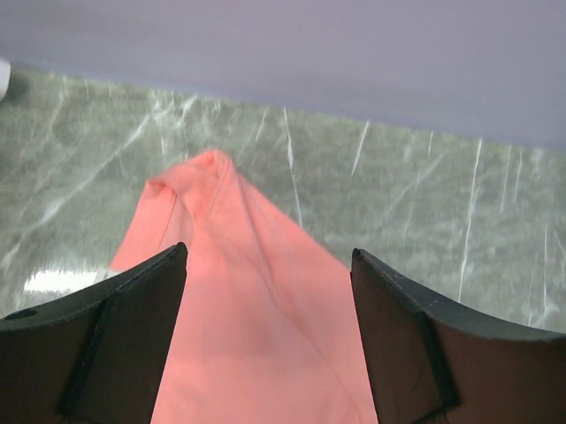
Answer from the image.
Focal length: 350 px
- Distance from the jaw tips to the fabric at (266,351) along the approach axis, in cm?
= 1.6
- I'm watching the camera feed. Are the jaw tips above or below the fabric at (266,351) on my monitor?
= above
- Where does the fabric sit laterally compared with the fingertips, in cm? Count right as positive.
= -0.7
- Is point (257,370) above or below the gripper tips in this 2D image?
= below
